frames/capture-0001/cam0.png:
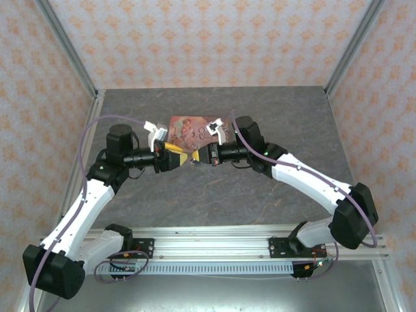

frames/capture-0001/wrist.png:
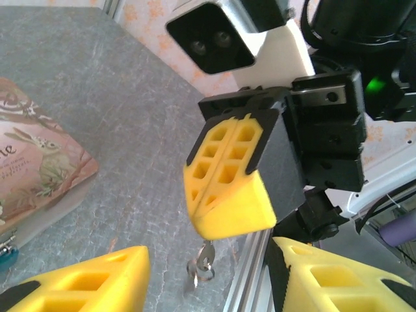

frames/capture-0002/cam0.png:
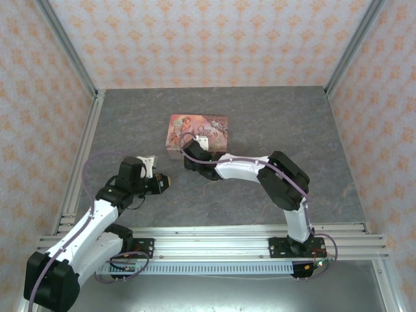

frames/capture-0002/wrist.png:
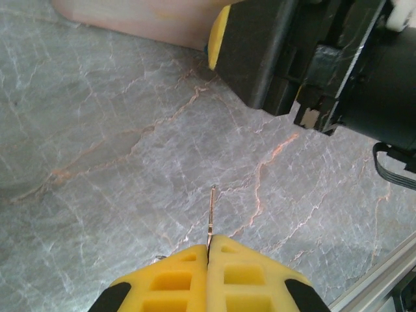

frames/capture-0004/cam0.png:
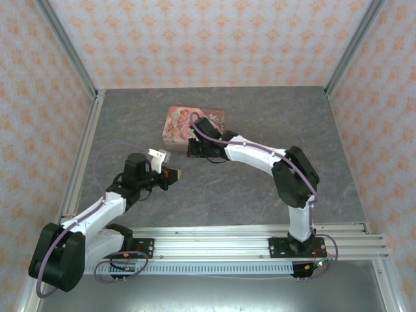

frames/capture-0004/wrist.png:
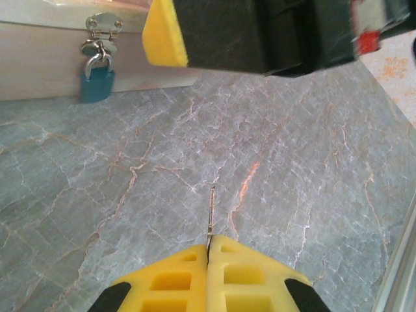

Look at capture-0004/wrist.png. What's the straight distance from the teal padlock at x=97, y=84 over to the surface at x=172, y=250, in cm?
Measured in 3D, the distance from the teal padlock at x=97, y=84 to the surface at x=172, y=250 is 13.6 centimetres.
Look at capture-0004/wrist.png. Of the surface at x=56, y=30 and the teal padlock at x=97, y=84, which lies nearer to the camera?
Comparing the surface at x=56, y=30 and the teal padlock at x=97, y=84, the smaller distance from the camera belongs to the surface at x=56, y=30.
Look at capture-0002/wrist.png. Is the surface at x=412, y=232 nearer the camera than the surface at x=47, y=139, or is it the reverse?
Of the two, the surface at x=412, y=232 and the surface at x=47, y=139, the one nearest the camera is the surface at x=47, y=139.
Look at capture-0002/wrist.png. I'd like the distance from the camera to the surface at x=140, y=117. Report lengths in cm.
Seen from the camera, the surface at x=140, y=117 lies at a depth of 18.6 centimetres.
